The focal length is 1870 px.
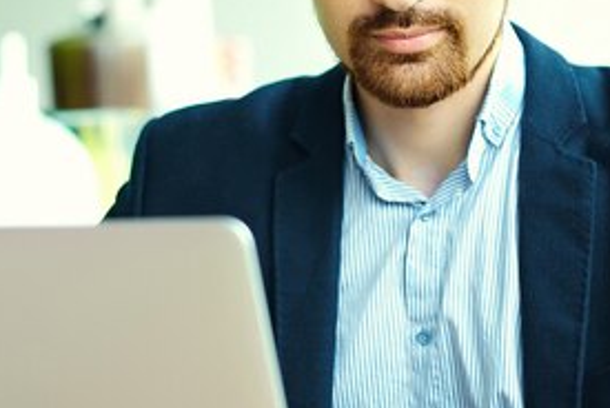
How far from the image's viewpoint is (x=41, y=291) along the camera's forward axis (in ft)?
3.00

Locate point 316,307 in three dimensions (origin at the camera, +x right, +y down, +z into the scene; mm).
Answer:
(9, 85, 1535)

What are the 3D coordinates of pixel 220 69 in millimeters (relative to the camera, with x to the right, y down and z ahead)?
(-206, -328, 4572)

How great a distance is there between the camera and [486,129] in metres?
1.54

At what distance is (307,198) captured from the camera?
1.59 meters

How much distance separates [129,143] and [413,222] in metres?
2.20

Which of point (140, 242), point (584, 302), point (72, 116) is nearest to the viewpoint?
point (140, 242)

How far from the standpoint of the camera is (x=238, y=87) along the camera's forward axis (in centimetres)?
463

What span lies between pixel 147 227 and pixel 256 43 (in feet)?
23.8

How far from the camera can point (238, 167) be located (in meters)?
1.63

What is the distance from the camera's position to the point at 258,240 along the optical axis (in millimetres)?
1587

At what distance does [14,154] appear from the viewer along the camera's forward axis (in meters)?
2.30

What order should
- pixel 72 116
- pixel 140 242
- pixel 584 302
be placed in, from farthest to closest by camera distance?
pixel 72 116 > pixel 584 302 > pixel 140 242

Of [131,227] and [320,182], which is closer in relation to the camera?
[131,227]

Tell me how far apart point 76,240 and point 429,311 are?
0.67 metres

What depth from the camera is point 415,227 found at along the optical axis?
155cm

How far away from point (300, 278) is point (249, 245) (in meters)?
0.72

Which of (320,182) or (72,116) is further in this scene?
(72,116)

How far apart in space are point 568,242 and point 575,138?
95mm

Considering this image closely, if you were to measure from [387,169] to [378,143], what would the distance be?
1.0 inches

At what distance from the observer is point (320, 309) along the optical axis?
1533 mm

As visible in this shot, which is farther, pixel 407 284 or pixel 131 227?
pixel 407 284

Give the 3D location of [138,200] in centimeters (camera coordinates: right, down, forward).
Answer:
(-15, 0, 168)
